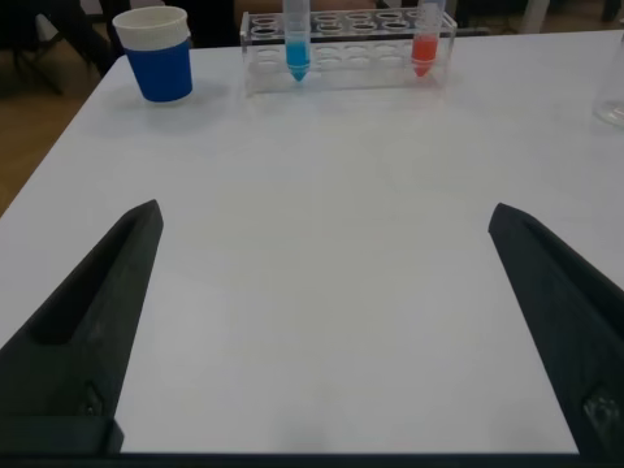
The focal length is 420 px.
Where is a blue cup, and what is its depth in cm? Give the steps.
Location: (157, 72)
Endpoints: (129, 58), (188, 49)
Size in the image = sqrt((188 - 129)**2 + (58 - 49)**2) = 60 px
Real size ~ 6.2 cm
Depth = focal length * real size / size in the image = 420 * 6.2 / 60 = 43.4 cm
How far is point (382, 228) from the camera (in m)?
0.322
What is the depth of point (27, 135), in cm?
181.6
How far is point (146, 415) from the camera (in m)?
0.222
